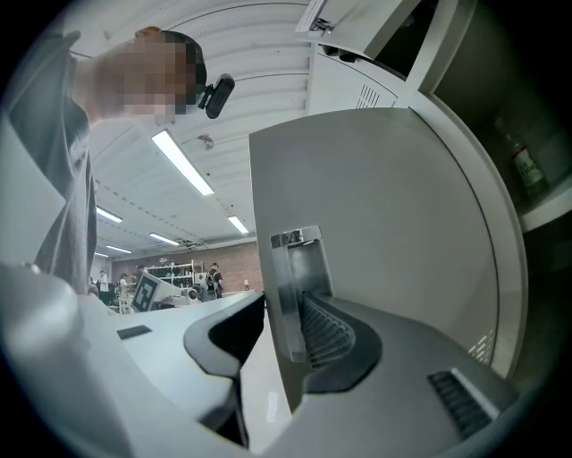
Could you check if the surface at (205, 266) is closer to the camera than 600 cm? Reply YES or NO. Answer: YES
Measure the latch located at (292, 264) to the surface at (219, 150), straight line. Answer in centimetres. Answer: roughly 216.4 cm
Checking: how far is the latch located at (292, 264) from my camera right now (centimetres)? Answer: roughly 10.9 cm
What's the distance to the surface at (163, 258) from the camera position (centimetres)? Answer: roughly 423.0 cm
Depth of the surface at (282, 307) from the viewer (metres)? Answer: roughly 0.103 m
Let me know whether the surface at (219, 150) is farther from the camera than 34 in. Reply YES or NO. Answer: YES
